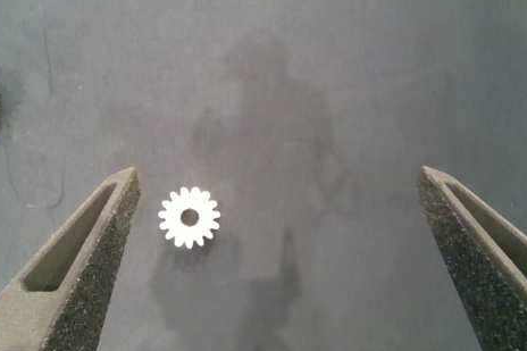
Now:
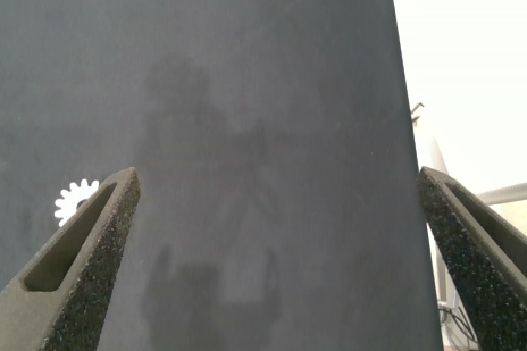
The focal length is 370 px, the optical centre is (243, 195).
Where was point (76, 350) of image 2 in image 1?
on the gripper
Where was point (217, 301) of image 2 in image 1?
[282, 344]
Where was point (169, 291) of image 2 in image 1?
[240, 319]
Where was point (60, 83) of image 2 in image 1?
[197, 79]
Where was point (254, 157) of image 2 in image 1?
[364, 210]
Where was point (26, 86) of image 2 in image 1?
[164, 73]
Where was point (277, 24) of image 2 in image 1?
[430, 75]
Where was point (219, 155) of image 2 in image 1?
[330, 197]
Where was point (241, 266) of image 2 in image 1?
[317, 317]
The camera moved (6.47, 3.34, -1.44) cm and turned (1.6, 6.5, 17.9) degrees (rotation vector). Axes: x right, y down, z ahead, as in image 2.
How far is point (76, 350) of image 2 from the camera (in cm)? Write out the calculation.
Same point in image 1: it moves with the camera, so can't triangulate
Estimated depth ≈ 7.8 cm
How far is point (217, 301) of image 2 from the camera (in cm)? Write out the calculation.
Same point in image 1: (282, 344)
Lens distortion: small
With the camera's turn undone = (282, 344) rotated by (-1.6, -6.5, -17.9) degrees = (286, 341)
Disparity in x = 286 - 217 = 69 px
Pixels from centre = 286 - 243 = 43 px
Depth = (focal length · move right - pixels from centre · move ahead) / disparity = (370 · 6.47 - 43 · (-1.44)) / 69 = (2393.9 - (-61.92)) / 69 = 2455.82 / 69 = 35.6 cm
